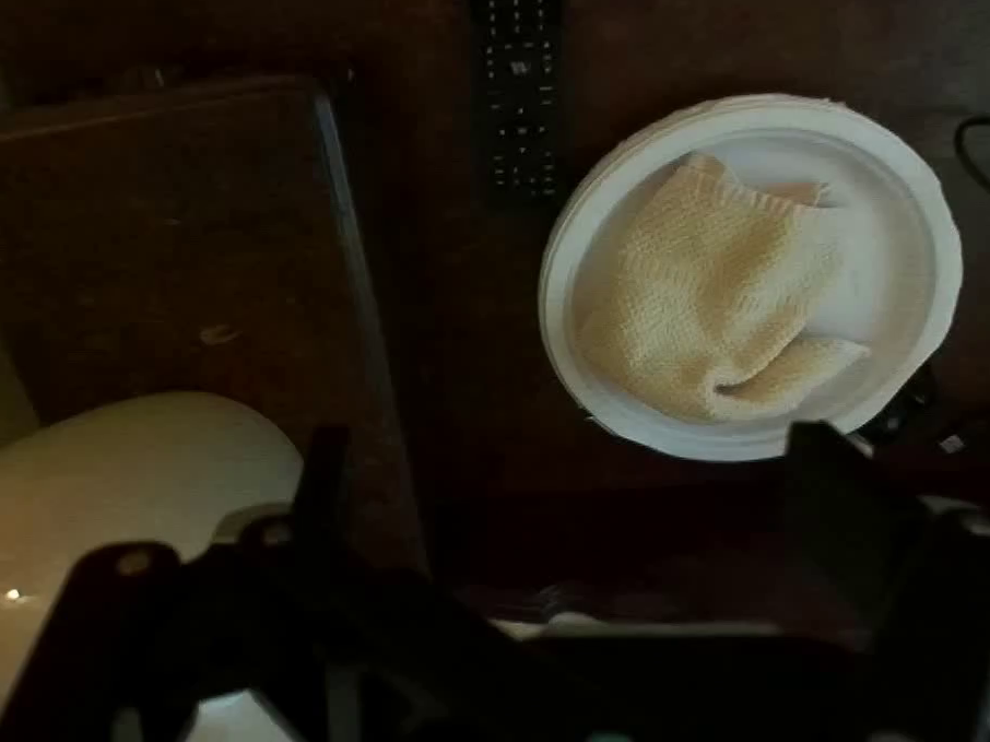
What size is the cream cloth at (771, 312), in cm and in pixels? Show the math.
Physical size: about 18.4 cm
Endpoints: (621, 243), (862, 355)
Size in pixels = sqrt((862 - 621)^2 + (355 - 243)^2) = 266 px
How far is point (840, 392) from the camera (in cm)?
55.4
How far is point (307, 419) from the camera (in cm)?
50.9
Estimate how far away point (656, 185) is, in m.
0.504
